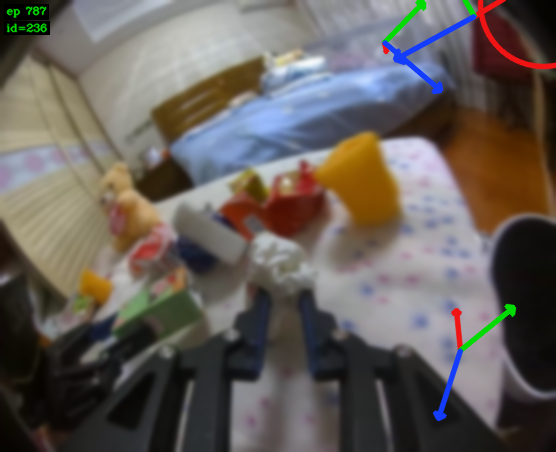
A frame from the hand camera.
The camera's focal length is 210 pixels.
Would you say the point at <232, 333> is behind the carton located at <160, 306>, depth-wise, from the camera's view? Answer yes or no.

No.

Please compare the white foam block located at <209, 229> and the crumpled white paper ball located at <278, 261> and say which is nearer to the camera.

The crumpled white paper ball.

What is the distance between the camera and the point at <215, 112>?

Roughly 78.3 inches.

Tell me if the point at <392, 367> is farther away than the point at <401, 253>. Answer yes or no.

No.

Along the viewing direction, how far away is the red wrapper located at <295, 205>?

Roughly 8.1 inches.

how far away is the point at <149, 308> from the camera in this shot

Roughly 5.6 inches.

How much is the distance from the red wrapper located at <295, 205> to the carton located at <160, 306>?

Roughly 6.0 inches.

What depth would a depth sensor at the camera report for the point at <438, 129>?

Roughly 37.7 inches.

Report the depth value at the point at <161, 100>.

Roughly 66.1 inches.

